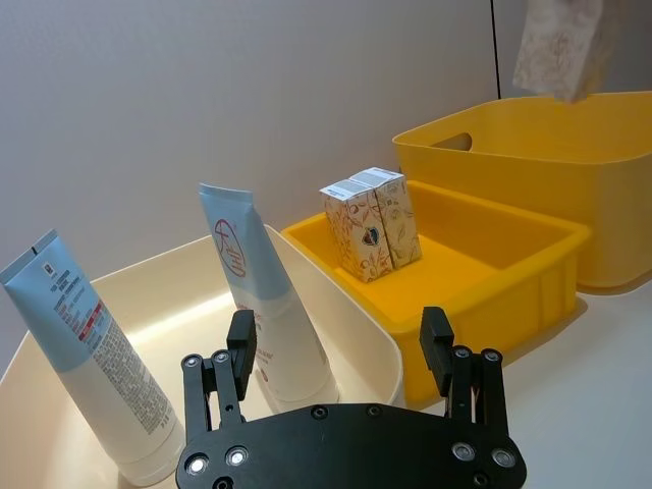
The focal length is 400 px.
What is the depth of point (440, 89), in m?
0.535
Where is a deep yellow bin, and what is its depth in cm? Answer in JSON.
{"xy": [564, 182], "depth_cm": 30.1}
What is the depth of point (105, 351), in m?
0.242
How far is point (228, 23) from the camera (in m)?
0.415
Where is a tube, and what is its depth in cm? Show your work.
Pixel: (127, 412)
Endpoints: (63, 383), (128, 340)
Span in the image = √((128 - 63)² + (383 - 340)²) = 78 px
True span ≈ 4.7 cm
Distance from the camera = focal length · true span / span in the image = 400 · 4.7 / 78 = 24.1 cm
